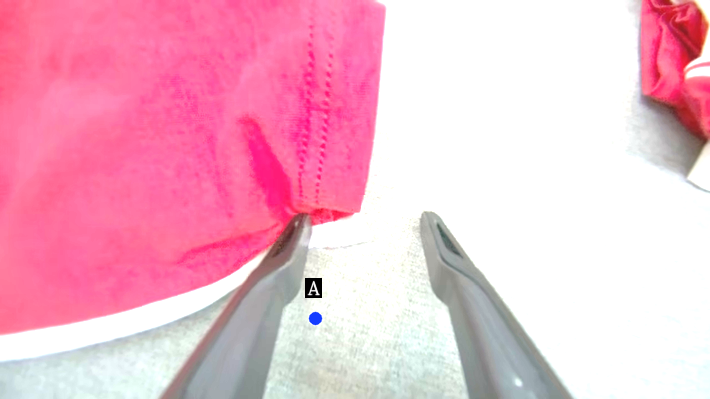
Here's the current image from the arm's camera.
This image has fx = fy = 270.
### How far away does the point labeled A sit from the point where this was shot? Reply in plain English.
Depth: 9.5 centimeters.

